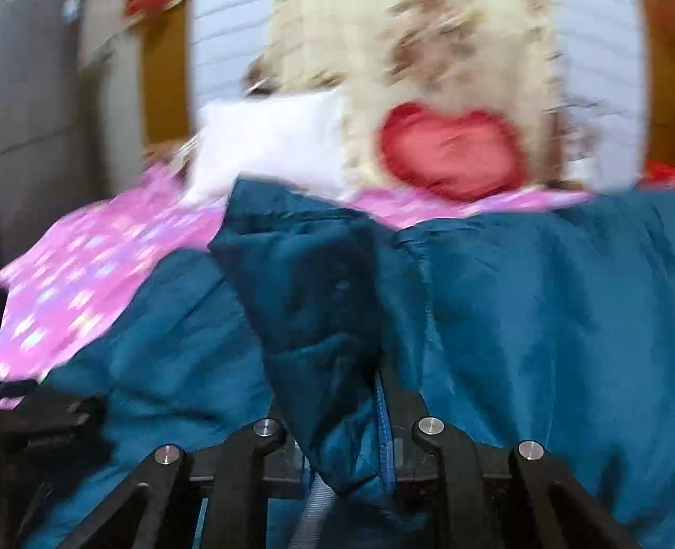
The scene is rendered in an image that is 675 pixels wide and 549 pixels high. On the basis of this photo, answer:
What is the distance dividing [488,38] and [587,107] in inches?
17.36

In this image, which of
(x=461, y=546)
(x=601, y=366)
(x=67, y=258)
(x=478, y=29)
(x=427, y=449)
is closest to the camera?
(x=461, y=546)

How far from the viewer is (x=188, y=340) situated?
0.868ft

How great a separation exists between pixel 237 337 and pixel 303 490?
21.8 cm

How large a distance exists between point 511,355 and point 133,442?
0.773ft

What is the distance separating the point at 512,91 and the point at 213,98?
3.644 ft

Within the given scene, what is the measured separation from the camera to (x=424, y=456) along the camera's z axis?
66 mm

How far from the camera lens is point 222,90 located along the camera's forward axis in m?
1.106

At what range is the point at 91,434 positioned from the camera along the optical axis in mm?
165

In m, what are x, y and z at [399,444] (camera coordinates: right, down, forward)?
(0.015, 0.040, 0.070)

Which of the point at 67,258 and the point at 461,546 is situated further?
the point at 67,258

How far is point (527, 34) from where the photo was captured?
0.634m

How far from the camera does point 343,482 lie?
0.081m

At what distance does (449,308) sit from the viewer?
13.7 cm

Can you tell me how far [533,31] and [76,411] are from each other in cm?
119.1

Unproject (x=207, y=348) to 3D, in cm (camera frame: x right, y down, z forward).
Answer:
(-10.9, 6.2, 25.4)

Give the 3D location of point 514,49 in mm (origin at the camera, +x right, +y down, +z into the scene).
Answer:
(524, -675, 693)

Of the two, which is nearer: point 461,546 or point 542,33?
point 461,546

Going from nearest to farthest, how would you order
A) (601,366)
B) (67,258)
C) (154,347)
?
(601,366) → (154,347) → (67,258)

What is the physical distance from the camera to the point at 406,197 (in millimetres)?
840

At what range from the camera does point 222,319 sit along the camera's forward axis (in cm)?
28.8

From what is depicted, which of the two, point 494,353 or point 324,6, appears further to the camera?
point 324,6

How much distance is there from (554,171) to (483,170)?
9.18 inches
